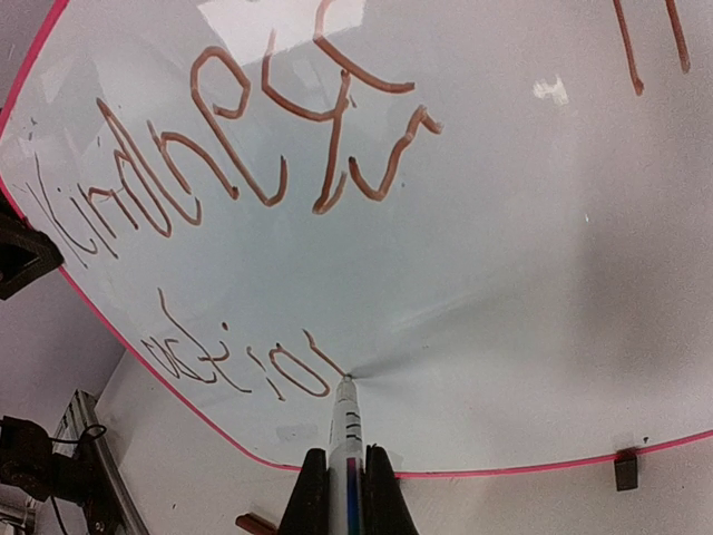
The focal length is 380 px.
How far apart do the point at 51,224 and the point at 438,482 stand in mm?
284

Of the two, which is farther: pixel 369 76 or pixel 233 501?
pixel 233 501

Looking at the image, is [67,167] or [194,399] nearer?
[67,167]

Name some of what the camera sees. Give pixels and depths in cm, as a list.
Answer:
- marker (343,429): 11.2 cm

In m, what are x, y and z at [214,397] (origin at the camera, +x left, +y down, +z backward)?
(0.084, 0.080, -0.222)

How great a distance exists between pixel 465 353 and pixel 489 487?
0.434 feet

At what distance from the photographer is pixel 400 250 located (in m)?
0.118

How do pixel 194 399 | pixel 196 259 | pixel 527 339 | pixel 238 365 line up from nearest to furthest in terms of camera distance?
pixel 527 339 → pixel 196 259 → pixel 238 365 → pixel 194 399

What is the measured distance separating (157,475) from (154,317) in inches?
11.88

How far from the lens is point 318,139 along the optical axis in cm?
10.3

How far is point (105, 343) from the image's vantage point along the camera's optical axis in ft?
1.841

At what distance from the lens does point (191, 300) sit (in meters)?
0.166

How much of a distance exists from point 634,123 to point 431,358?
0.357 ft

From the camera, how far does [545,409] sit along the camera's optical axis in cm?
14.7

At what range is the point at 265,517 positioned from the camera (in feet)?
0.889

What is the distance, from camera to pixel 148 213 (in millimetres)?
140

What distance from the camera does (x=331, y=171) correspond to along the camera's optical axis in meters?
0.108

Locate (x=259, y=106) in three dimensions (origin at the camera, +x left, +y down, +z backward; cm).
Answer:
(2.6, -4.7, -10.2)
